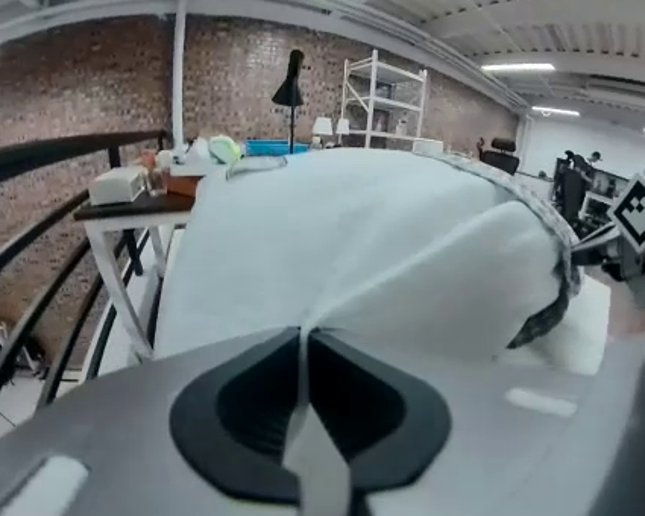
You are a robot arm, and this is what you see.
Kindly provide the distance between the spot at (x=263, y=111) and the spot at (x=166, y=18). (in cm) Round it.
163 cm
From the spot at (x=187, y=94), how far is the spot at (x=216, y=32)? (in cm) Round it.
83 cm
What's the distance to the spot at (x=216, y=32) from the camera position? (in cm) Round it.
165 cm
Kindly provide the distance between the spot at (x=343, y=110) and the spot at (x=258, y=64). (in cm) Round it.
127 cm
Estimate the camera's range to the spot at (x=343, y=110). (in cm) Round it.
271 cm
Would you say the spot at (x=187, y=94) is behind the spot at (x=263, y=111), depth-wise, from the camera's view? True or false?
False
